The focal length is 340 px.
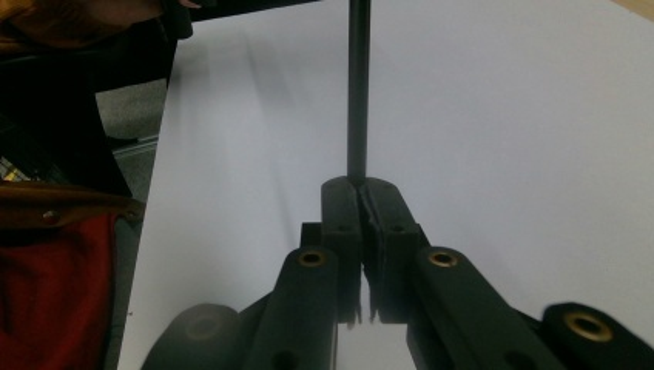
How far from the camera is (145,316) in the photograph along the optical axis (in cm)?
19.7

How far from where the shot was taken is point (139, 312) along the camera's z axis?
0.199 metres

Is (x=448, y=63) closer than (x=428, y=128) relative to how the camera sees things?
No

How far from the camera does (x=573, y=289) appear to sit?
0.181 metres

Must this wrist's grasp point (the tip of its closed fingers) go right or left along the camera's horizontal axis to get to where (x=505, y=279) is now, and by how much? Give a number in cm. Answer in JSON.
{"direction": "right", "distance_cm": 9.2}

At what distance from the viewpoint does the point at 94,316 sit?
24.8 cm

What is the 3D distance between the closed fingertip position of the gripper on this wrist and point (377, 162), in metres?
0.150

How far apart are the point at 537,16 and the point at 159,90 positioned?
1.735 meters

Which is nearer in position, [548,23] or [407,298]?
[407,298]

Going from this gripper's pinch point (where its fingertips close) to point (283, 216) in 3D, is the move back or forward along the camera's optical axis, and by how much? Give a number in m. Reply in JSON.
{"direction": "forward", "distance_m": 0.122}

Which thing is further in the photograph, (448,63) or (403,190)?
(448,63)

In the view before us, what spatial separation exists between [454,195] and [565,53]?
216 millimetres

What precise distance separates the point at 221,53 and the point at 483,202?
0.332 meters

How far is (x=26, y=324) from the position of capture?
248mm

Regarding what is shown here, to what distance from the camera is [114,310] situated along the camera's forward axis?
261 mm

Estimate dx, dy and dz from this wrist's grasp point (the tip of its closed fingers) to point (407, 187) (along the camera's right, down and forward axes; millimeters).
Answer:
(49, -4, 126)

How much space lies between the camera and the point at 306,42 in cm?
38.9

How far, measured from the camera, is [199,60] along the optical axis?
0.391m

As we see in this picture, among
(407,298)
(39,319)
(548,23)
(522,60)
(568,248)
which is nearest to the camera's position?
(407,298)

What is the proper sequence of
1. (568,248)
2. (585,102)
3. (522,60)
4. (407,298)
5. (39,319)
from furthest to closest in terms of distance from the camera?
(522,60), (585,102), (39,319), (568,248), (407,298)

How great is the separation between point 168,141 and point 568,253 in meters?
0.313

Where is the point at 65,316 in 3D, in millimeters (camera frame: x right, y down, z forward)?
(-200, 102, 255)

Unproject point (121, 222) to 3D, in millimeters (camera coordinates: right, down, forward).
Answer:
(-215, 41, 349)

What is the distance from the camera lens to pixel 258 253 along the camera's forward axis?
8.54 inches

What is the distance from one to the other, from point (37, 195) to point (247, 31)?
0.296m

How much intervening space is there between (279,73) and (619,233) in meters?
0.308

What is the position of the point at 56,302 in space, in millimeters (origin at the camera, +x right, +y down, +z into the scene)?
(-217, 96, 267)
